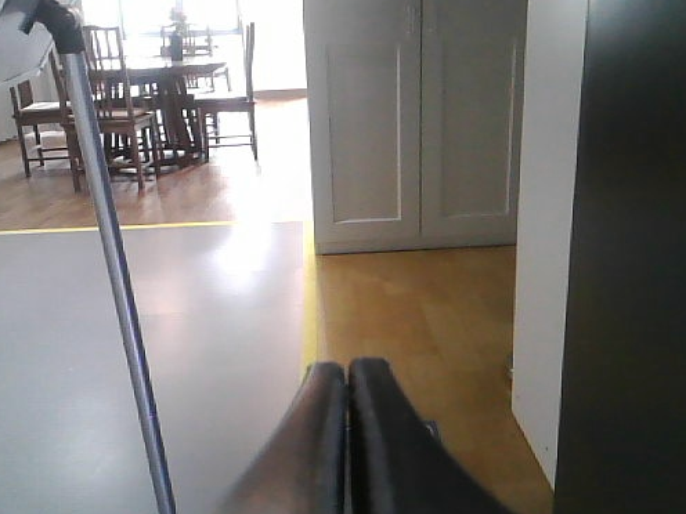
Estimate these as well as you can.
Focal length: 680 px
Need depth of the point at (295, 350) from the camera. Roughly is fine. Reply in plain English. From the viewpoint of this photo, the point at (295, 350) is 2.0 m away.
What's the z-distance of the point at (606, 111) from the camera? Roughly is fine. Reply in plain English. The camera sees the point at (606, 111) at a depth of 1.0 m.
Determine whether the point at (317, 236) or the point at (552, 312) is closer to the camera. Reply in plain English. Comparing how far the point at (317, 236) and the point at (552, 312) are from the camera, the nearer is the point at (552, 312).
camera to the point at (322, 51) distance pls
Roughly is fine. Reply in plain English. The point at (322, 51) lies at roughly 2.5 m from the camera.
